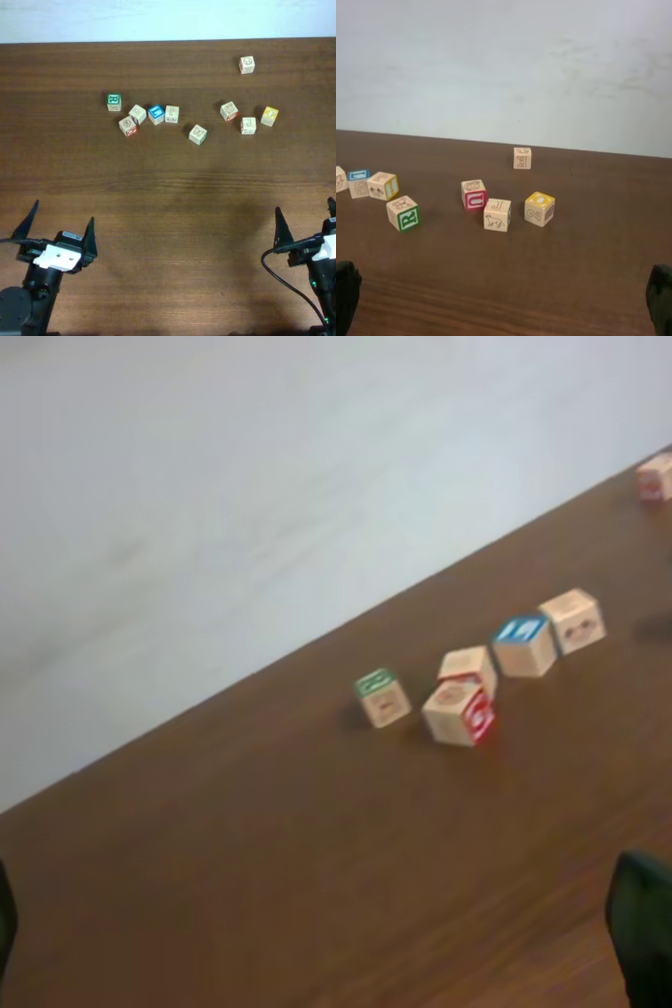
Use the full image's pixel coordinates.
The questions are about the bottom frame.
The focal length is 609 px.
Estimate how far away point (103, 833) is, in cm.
50.9
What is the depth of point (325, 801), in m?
0.41
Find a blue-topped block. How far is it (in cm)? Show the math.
Position in the image: (521, 643)
Edge pixels: (491, 645), (555, 645)
Size in the image = 555 - 491 = 64 px
Actual size ~ 4.3 cm
Depth = focal length * actual size / size in the image = 609 * 4.3 / 64 = 40.9 cm
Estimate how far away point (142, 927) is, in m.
0.39
